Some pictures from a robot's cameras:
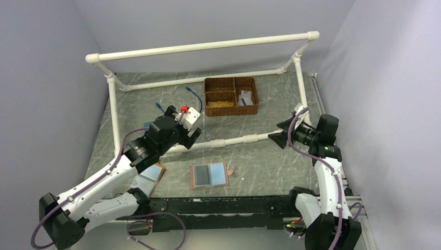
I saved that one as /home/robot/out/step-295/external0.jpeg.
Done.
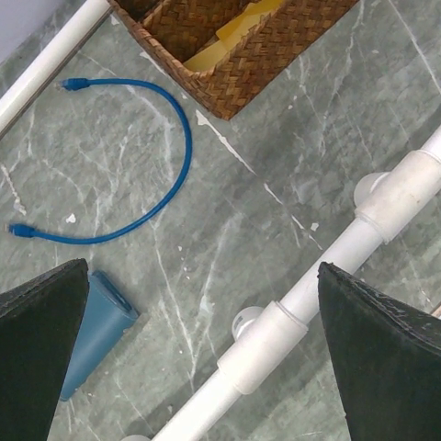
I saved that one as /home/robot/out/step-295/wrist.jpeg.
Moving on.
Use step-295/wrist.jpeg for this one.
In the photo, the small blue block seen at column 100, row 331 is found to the left of the gripper.
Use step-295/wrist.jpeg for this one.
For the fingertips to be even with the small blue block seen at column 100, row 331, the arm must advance 6.9cm.
